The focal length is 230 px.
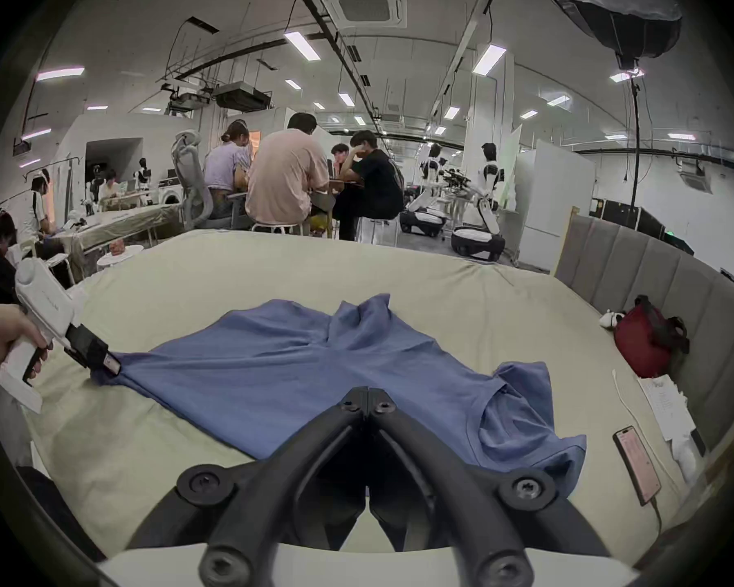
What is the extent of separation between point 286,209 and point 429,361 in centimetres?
135.2

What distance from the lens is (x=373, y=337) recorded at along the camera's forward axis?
0.379 metres

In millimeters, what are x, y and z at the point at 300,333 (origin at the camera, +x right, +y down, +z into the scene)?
(-110, 67, 372)

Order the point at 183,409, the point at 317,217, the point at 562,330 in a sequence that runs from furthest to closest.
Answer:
the point at 317,217 > the point at 562,330 > the point at 183,409

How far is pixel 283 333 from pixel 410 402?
0.229 metres

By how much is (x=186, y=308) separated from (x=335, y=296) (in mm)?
357

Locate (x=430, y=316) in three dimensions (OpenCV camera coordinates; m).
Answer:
(0.138, 0.051, 0.494)

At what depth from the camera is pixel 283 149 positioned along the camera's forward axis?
3.912 feet

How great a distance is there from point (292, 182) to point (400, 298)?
45.16 inches

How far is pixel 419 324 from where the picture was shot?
465mm

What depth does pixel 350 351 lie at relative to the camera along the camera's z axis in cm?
35.1

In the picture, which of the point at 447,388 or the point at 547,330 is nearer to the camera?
the point at 447,388

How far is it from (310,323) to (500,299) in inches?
20.32

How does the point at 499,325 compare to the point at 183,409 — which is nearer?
the point at 183,409

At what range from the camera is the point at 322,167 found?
1369mm

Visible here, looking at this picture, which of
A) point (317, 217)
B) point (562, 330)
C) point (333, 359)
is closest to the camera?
point (333, 359)

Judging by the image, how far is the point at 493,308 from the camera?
0.544 meters

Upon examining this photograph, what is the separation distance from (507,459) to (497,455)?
1.5 cm

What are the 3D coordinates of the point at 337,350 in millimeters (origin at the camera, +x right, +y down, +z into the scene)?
(-46, 88, 348)

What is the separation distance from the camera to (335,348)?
354mm

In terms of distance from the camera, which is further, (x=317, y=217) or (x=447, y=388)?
(x=317, y=217)

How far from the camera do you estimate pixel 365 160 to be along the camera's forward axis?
1612 mm

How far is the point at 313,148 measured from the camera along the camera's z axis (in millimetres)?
1284
